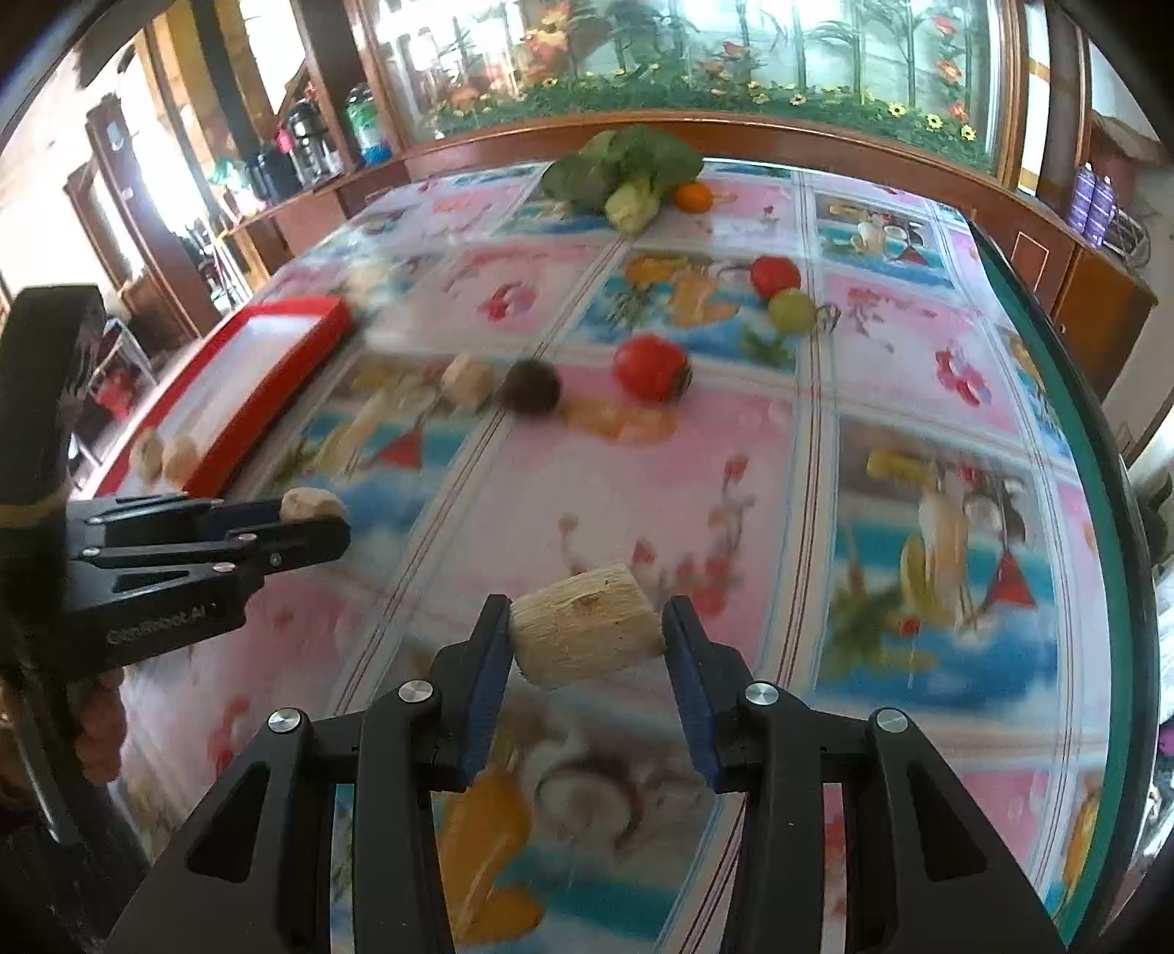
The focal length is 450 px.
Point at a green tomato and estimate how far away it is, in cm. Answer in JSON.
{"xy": [792, 310], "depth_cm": 20.6}
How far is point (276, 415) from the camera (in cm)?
25.3
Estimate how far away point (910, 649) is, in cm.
12.0
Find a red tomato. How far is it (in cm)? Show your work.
Location: (650, 365)
Opposite edges: (638, 399), (665, 339)
Size in the image = √((665 − 638)² + (399 − 339)²) = 66 px
Real size ≈ 2.9 cm
Depth = focal length × real size ÷ size in the image = 450 × 2.9 ÷ 66 = 19.8 cm
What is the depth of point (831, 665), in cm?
12.5
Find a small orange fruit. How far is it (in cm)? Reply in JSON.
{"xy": [695, 197], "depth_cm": 31.4}
